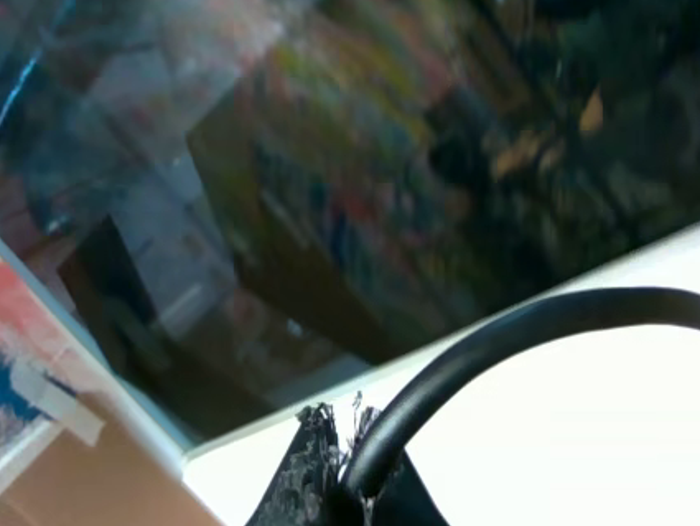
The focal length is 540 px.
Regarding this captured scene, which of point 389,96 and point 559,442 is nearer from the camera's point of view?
point 559,442

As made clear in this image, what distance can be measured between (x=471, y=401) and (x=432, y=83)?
95.9 cm

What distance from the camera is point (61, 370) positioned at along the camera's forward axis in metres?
0.971

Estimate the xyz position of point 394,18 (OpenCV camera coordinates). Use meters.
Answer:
(0.113, -0.622, 1.367)

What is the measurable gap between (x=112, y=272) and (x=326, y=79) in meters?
0.801

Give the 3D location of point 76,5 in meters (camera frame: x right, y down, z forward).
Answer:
(-0.600, -0.564, 1.149)

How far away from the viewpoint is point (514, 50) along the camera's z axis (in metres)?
1.326

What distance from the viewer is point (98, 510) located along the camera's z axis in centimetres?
91.2

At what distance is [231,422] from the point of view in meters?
1.024

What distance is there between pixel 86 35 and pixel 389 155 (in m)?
0.793

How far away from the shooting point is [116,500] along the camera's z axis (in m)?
0.941

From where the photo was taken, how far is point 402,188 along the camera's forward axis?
4.819 feet

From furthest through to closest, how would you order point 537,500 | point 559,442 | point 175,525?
point 175,525, point 537,500, point 559,442

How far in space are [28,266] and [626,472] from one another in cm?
107.4

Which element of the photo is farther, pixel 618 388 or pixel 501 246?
pixel 501 246

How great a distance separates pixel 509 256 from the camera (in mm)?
1411

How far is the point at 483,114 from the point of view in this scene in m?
1.400

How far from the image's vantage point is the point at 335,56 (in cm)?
145.3

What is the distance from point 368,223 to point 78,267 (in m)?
0.717

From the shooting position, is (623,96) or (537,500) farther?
(623,96)

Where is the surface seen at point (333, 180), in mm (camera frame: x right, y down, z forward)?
(-46, -227, 1482)

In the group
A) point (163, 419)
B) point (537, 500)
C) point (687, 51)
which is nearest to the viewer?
point (537, 500)

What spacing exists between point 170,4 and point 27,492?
1.137m
